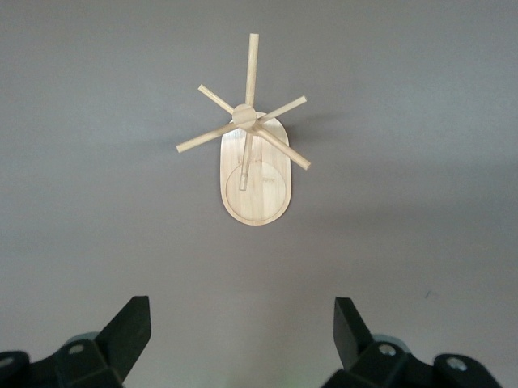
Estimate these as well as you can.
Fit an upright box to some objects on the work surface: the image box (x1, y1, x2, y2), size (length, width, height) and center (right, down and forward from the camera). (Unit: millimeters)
- wooden mug rack: [176, 34, 311, 226]; [223, 216, 284]; [-3, -45, 468] mm

